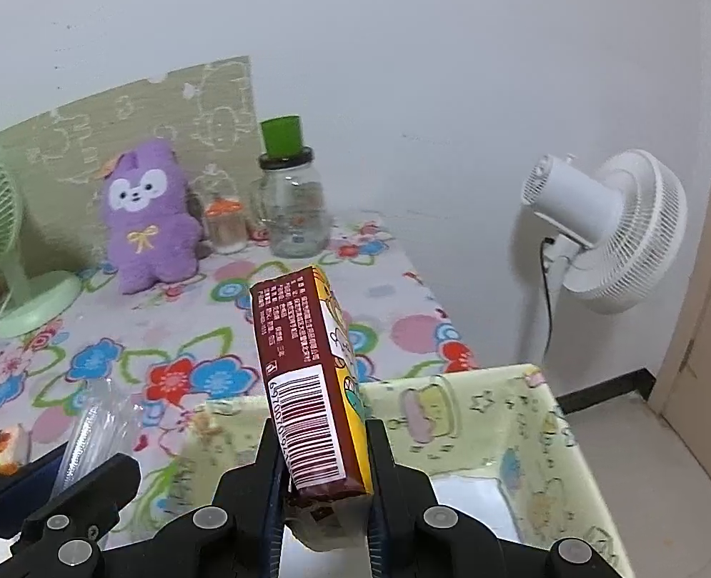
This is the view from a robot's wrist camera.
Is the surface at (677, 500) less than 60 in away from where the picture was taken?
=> Yes.
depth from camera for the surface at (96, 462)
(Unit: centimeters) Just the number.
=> 12.3
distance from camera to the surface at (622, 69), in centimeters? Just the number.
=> 68.4
